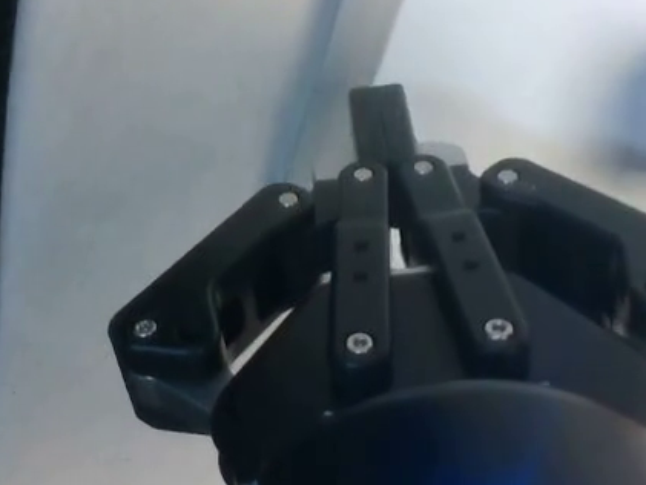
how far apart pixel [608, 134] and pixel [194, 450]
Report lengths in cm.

around 21.9 centimetres

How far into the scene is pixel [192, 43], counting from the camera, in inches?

around 11.3 inches

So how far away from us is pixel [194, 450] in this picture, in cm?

around 40.3 centimetres

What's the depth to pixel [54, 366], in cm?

around 37.8 centimetres

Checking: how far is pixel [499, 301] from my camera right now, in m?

around 0.143 metres

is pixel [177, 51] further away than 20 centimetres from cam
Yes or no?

yes

